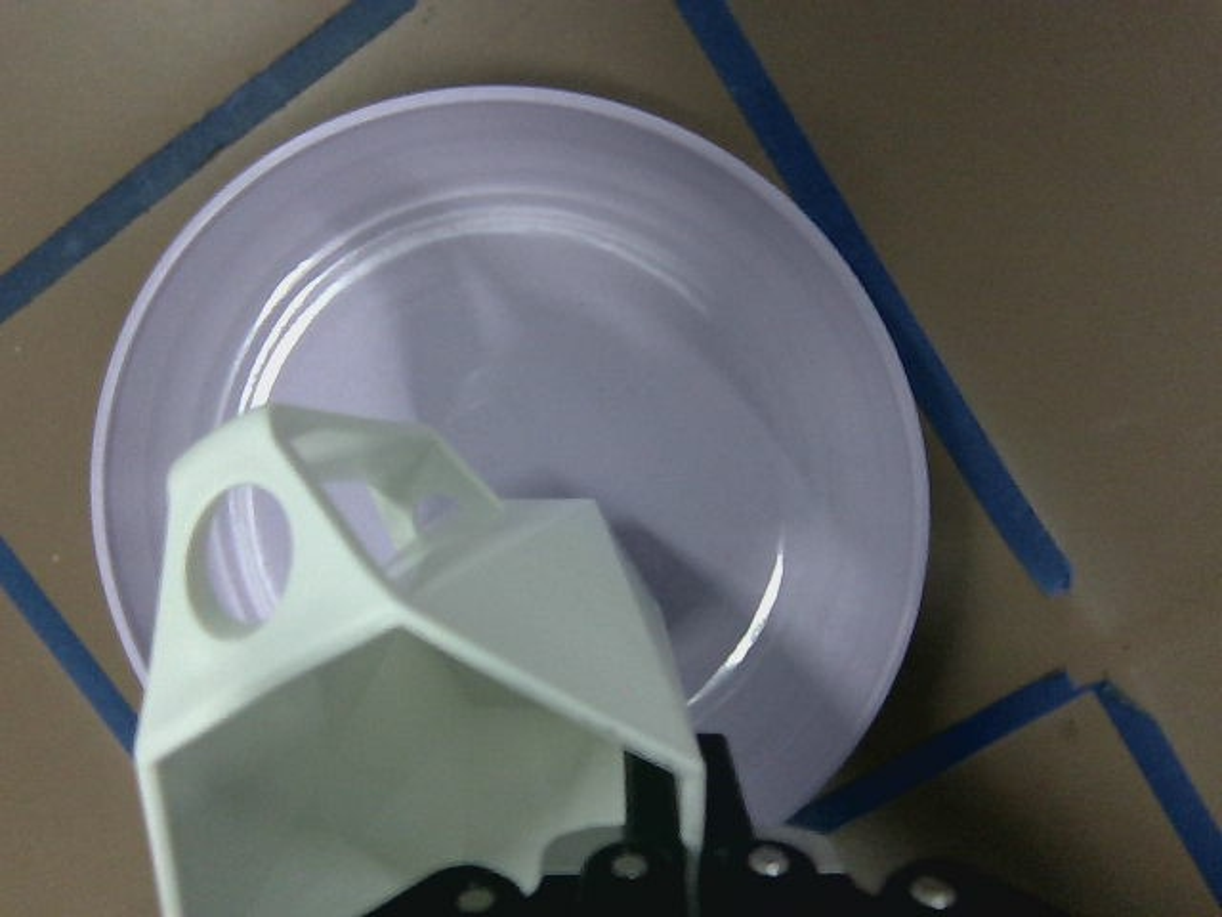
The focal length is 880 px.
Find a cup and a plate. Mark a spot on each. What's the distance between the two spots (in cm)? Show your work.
Cup: at (382, 705), depth ~ 18.1 cm
Plate: at (631, 325), depth ~ 22.3 cm
Offset in the image plane ~ 9.9 cm
Depth offset = 22.3 - 18.1 = 4.2 cm
Distance = sqrt(offset in the image plane**2 + depth offset**2) = sqrt(9.9**2 + 4.2**2) = 10.8 cm
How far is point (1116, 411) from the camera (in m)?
0.222
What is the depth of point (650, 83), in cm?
21.5
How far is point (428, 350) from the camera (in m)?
0.228
